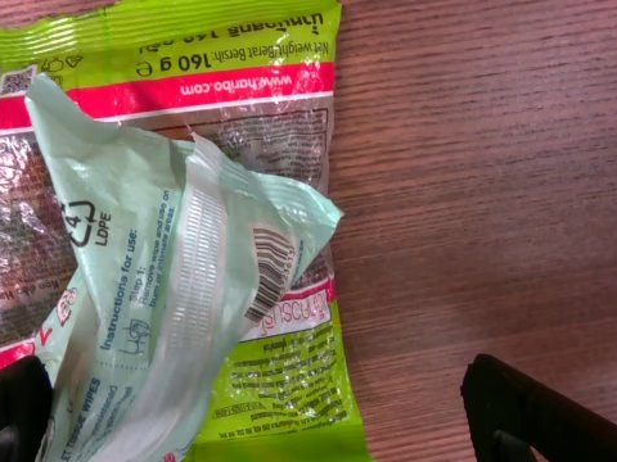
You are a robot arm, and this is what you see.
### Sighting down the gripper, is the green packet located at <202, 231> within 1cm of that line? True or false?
false

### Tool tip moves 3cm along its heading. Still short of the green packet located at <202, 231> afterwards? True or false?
false

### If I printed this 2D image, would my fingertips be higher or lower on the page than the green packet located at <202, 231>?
lower

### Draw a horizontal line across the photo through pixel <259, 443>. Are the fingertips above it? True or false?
true

